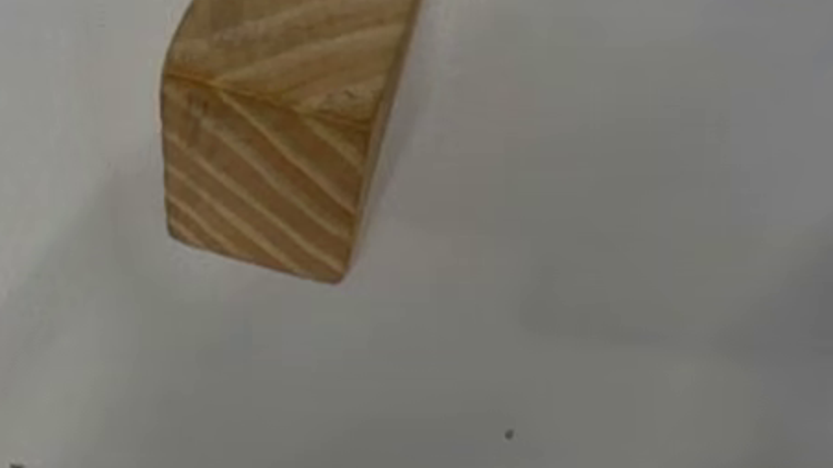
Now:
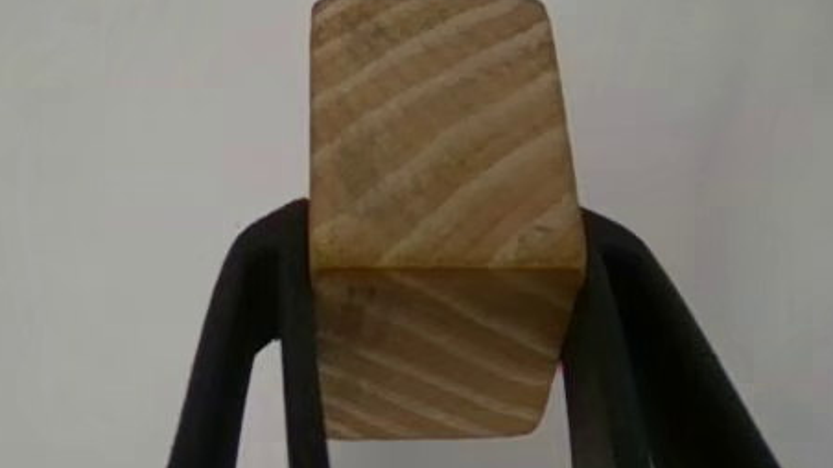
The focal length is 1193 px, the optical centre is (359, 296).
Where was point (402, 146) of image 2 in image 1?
moved
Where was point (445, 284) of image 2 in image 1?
moved
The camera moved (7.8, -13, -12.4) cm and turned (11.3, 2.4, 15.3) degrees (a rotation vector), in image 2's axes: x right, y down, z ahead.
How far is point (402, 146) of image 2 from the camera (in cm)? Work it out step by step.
In image 1: it moved, so can't triangulate
Depth ≈ 11.6 cm
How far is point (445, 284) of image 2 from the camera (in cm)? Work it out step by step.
In image 1: it moved, so can't triangulate
Depth ≈ 11.2 cm
